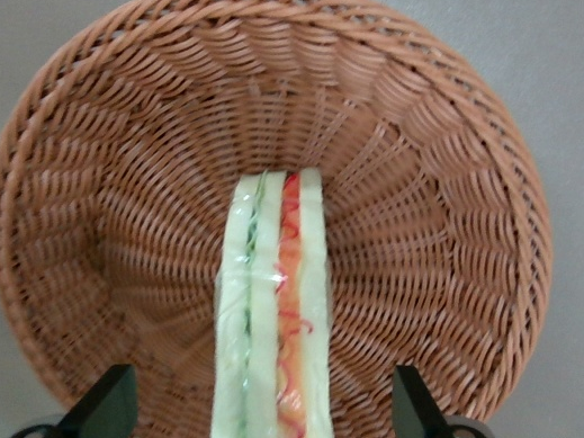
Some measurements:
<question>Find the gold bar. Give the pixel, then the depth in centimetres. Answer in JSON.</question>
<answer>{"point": null, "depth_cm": null}</answer>
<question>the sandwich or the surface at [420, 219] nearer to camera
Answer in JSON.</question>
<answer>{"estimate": "sandwich"}</answer>
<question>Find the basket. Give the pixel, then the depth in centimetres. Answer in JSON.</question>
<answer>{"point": [432, 181], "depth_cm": 24.1}</answer>
